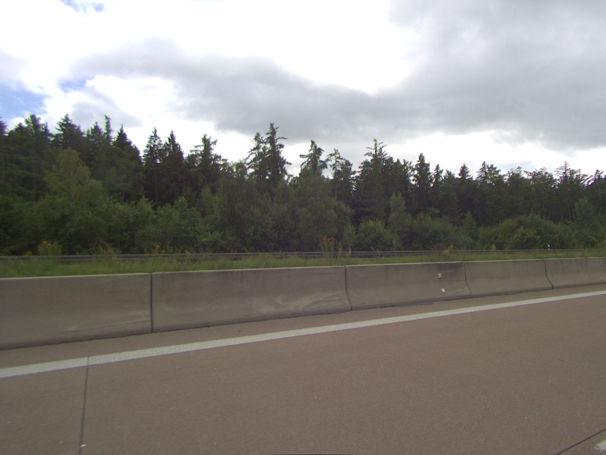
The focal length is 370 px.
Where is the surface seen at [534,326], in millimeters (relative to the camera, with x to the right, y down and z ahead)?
(3726, 1523, 5862)

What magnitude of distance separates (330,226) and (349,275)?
3777cm

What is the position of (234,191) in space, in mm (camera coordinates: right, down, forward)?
(-7783, -3955, 42870)

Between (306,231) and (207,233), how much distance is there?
11.5 meters

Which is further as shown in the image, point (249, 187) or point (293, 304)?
point (249, 187)

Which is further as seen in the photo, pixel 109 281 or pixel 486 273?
pixel 486 273

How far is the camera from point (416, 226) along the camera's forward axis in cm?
5499

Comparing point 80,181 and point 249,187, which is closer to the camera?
point 80,181

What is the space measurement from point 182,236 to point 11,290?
38778 mm

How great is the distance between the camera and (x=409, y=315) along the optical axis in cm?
649

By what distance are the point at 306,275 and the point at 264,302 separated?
0.93 m

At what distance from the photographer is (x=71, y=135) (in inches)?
3204

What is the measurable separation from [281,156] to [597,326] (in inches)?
2968

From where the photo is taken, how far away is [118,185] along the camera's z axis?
242 ft

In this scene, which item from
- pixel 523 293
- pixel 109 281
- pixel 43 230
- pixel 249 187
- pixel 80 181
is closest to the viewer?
pixel 109 281

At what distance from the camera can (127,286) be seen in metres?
5.44

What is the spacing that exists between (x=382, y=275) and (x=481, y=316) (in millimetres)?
2022

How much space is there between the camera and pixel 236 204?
41.6 metres

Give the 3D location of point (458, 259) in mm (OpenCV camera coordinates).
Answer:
(3772, 738, 8908)

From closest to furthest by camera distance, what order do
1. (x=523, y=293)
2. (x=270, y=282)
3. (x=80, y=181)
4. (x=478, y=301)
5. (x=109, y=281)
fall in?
(x=109, y=281), (x=270, y=282), (x=478, y=301), (x=523, y=293), (x=80, y=181)

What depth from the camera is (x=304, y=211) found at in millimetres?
44514

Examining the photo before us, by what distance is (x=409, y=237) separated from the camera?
55.0m

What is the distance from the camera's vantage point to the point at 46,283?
5.02m
